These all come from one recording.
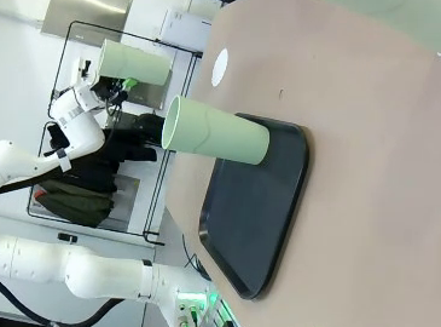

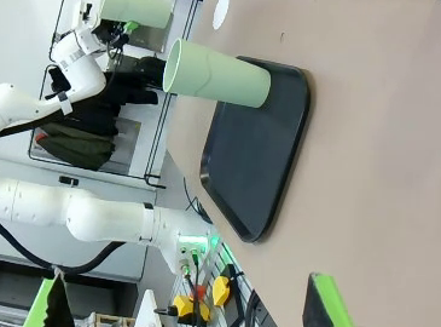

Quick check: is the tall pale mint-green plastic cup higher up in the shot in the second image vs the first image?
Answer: Yes
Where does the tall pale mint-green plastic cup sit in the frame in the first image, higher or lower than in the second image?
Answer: Lower
